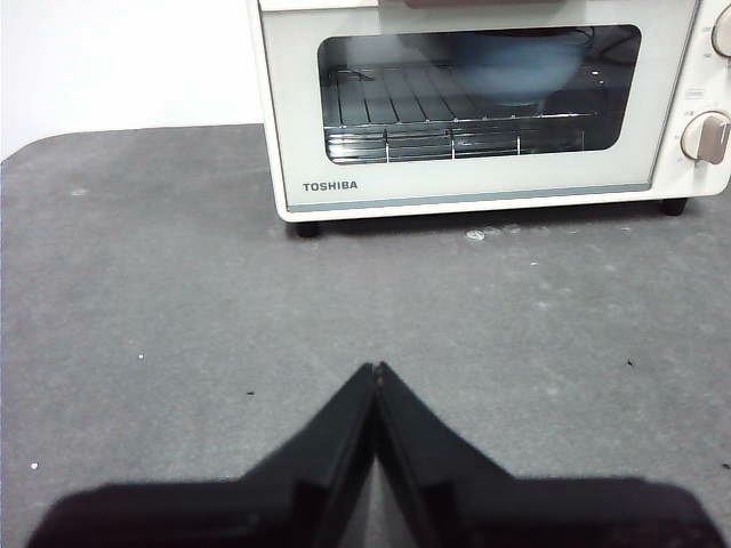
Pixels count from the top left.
What is the forward (approach-axis) distance from the jaw tips to the cream-white boxy Toshiba toaster oven? Tell me briefly.
About 0.289 m.
What is the forward (approach-axis) distance from the jaw tips to the blue bowl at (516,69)? Tell me briefly.
About 0.283 m.
How far must the end effector travel sideways and vertically to aim directly at the blue bowl? Use a full sentence.
Move 0.098 m right and 0.078 m up to align with the blue bowl.
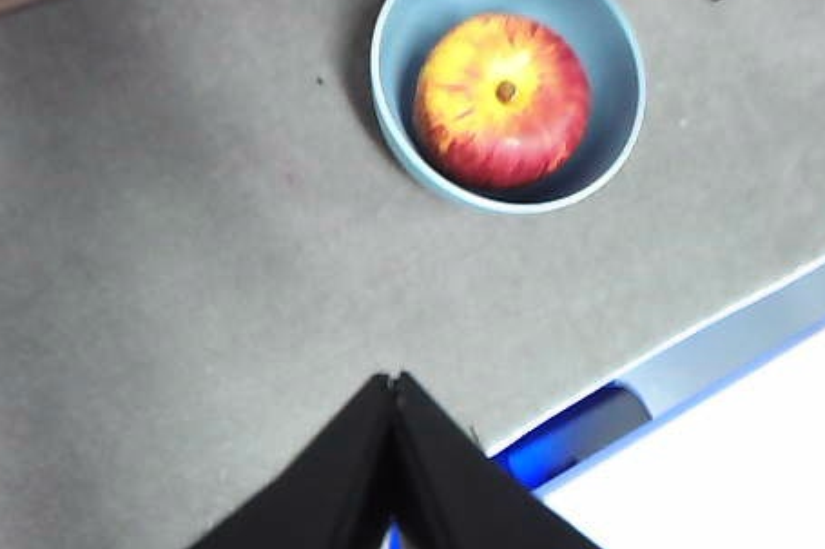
What is the forward (approach-axis) distance from the jaw tips to the apple? Tell me briefly.
About 0.225 m.
How far must the end effector travel sideways and vertically to aim directly at the apple? Use a full sentence.
Move 0.045 m right and 0.009 m up to align with the apple.
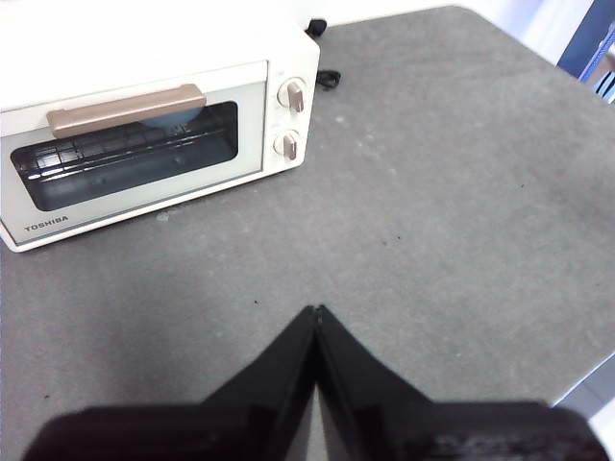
What is the forward (approach-axis) distance from the jaw tips to the cream-white boxy Toshiba toaster oven? Tell me briefly.
About 0.317 m.
How far must the end effector travel sideways and vertically to aim directly at the cream-white boxy Toshiba toaster oven? Use a full sentence.
Move 0.130 m left and 0.038 m up to align with the cream-white boxy Toshiba toaster oven.
